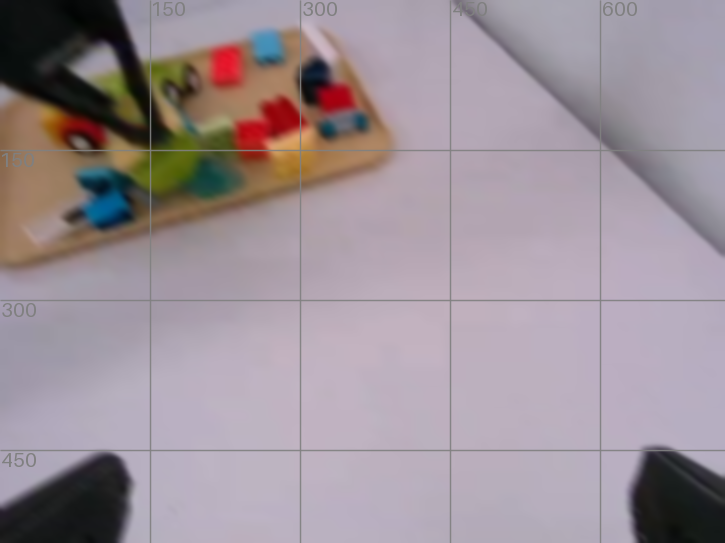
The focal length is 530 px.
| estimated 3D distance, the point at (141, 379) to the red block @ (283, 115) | 28.2 cm. |
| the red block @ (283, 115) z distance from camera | 52.5 cm. |
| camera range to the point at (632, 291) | 39.5 cm. |
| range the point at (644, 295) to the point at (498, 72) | 31.7 cm. |
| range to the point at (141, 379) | 38.2 cm. |
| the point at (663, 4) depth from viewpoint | 42.1 cm. |
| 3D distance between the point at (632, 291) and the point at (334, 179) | 27.3 cm. |
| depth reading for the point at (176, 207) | 48.5 cm. |
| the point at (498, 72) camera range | 59.0 cm. |
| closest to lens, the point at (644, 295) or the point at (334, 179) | The point at (644, 295). |
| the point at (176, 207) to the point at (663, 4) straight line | 44.3 cm. |
